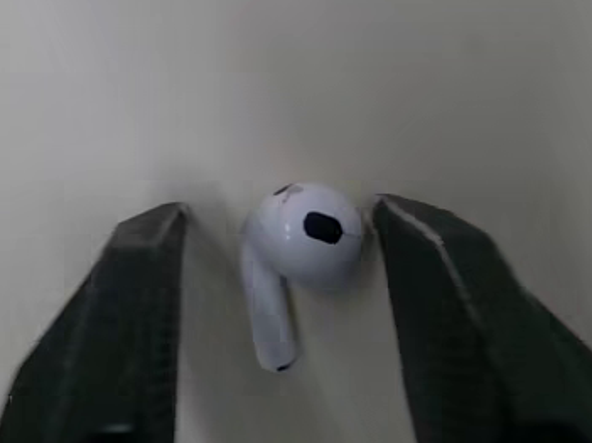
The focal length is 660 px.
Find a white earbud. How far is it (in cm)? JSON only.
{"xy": [302, 236], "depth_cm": 9.3}
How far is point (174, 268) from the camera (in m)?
0.08
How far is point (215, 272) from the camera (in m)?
0.10
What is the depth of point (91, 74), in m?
0.10
